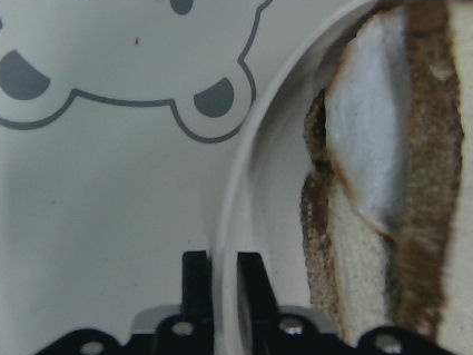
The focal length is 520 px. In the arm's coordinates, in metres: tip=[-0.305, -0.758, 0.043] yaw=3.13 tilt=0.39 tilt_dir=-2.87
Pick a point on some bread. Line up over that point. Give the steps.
Bread: at (427, 254)
Spot straight below the gripper: (181, 254)
Gap right in the picture ≈ 0.071 m
Gap up in the picture ≈ 0.004 m
Picture right, in the arm's axes = (cos(yaw), sin(yaw)) = (cos(3.13), sin(3.13)) = (-1.000, 0.012)
Picture up, in the arm's axes = (-sin(yaw), cos(yaw)) = (-0.012, -1.000)
Move = gap right × picture right + gap up × picture up = 0.071 × (-1.000, 0.012) + 0.004 × (-0.012, -1.000) = (-0.071, -0.003) m
New position = tip + move = (-0.305, -0.758) + (-0.071, -0.003) = (-0.376, -0.761) m
Length of the move = √((-0.071)² + (-0.003)²) = 0.071 m
Lined up already (within 0.02 m)? 0.071 ≥ 0.02, so no
